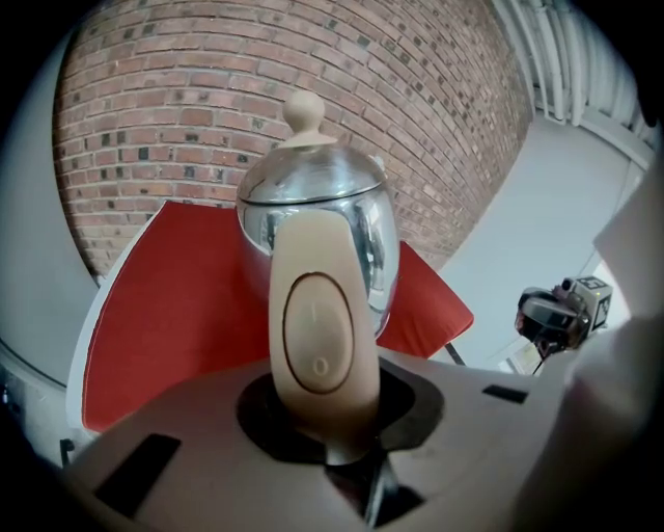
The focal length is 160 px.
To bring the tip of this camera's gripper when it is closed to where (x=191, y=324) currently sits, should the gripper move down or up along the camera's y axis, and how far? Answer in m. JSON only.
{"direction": "down", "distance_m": 0.038}

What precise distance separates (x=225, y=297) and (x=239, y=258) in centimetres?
11.7

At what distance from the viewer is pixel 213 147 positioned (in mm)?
334

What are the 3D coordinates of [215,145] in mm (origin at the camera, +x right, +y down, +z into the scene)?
(-356, -366, 335)

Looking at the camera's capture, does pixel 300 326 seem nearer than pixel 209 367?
Yes

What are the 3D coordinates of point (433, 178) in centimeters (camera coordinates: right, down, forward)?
(54.3, -48.3, 69.9)

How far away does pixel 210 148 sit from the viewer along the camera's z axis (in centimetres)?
33.2

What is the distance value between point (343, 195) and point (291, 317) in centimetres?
7.2

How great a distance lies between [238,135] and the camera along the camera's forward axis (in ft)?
1.13

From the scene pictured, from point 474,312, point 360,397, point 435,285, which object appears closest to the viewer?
point 360,397

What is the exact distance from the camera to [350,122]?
1.388ft

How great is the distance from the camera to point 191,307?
209 mm

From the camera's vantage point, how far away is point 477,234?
1229 millimetres

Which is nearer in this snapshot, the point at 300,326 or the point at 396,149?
the point at 300,326

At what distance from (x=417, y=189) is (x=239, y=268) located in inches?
34.42

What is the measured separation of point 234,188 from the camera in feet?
1.48

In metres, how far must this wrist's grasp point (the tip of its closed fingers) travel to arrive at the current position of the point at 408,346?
0.31

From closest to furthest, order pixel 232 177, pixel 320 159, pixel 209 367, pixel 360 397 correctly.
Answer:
pixel 360 397, pixel 320 159, pixel 209 367, pixel 232 177

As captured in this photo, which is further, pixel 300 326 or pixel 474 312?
pixel 474 312

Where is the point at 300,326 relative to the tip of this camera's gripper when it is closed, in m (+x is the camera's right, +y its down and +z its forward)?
(-0.022, -0.028, -0.048)

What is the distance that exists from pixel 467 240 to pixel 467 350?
1.12 meters

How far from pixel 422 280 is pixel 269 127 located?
806 millimetres

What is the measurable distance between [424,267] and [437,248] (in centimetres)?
64.3

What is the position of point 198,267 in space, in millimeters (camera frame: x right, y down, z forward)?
(-281, 1, 269)

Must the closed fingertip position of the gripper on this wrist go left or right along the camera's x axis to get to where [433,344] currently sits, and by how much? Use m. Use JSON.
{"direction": "right", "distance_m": 0.262}

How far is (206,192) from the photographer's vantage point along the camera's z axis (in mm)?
417

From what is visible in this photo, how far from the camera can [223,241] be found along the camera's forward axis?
1.161 feet
